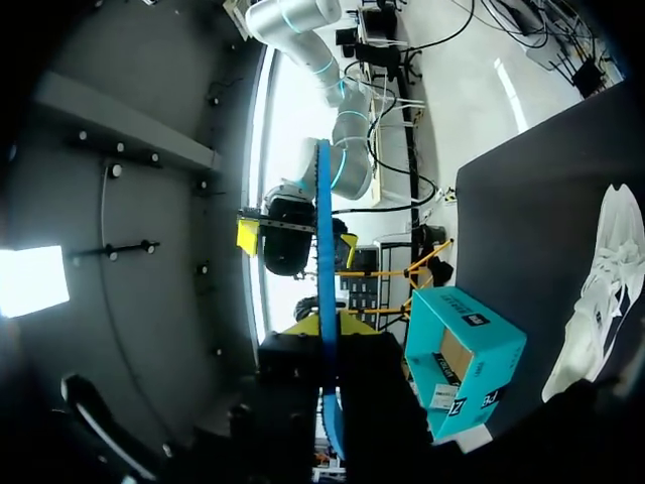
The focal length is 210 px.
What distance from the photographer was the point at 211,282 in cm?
315.6

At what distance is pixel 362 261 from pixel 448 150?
5.716 ft

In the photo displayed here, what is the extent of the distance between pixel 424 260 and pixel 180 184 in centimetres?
342.1

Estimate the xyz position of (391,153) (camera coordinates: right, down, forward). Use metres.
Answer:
(1.013, -1.315, 3.079)

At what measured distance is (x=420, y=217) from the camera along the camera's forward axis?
2979 millimetres

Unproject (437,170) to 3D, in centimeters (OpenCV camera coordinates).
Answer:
(135.0, -80.7, 226.3)

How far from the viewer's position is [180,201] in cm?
251.1

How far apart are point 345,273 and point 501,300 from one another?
7.248 feet

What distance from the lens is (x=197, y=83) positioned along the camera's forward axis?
2.293 m

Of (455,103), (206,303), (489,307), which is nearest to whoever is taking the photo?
(489,307)

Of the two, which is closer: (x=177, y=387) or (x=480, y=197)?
(x=480, y=197)

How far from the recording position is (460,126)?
1560mm

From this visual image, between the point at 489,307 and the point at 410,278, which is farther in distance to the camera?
the point at 410,278

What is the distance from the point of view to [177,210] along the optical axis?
2461 millimetres

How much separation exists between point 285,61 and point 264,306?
4.666m

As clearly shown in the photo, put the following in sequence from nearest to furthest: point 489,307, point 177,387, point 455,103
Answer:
point 489,307 < point 455,103 < point 177,387

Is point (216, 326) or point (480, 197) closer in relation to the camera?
point (480, 197)

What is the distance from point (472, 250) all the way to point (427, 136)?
2.519 meters

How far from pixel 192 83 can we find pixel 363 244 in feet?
12.641

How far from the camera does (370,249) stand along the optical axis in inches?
108.17

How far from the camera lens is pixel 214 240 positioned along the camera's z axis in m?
3.113

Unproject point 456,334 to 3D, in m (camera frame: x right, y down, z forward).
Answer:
(0.258, 0.195, 0.337)

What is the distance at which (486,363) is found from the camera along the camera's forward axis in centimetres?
25.5
